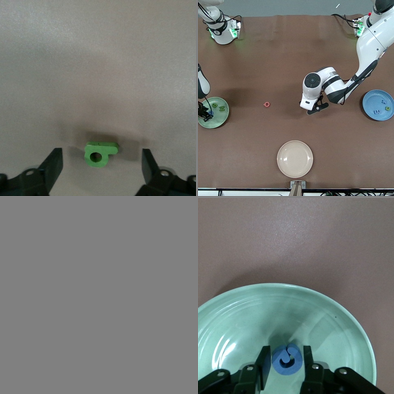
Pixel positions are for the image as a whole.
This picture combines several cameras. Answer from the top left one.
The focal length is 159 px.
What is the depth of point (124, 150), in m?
0.159
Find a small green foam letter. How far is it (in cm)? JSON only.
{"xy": [100, 152], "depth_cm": 15.2}
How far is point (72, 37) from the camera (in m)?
0.145
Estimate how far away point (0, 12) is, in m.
0.144
